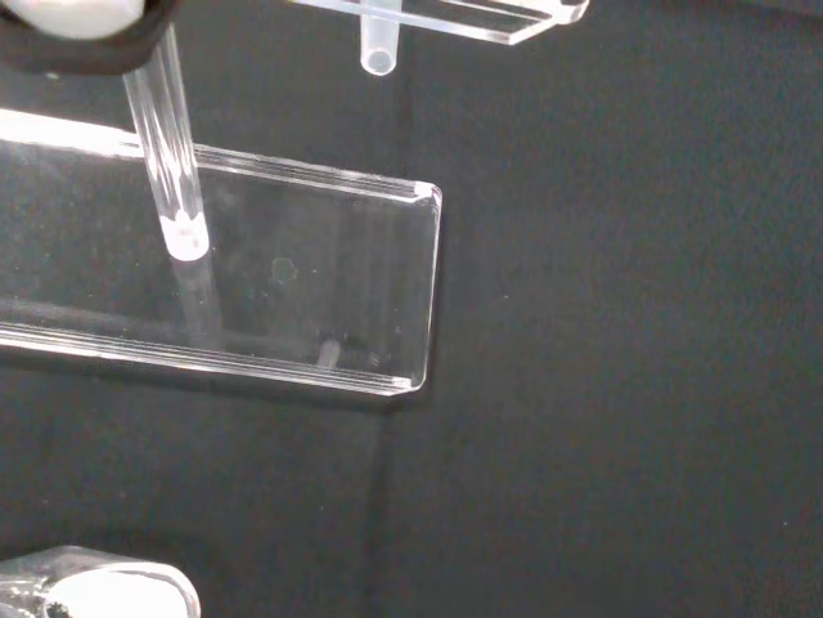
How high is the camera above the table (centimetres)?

28.9 cm.

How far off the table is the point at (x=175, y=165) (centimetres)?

6.8 cm.

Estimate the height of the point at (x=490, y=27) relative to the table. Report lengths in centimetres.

18.2 cm.

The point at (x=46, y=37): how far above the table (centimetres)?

15.6 cm.

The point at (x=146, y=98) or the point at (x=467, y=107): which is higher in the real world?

The point at (x=146, y=98).

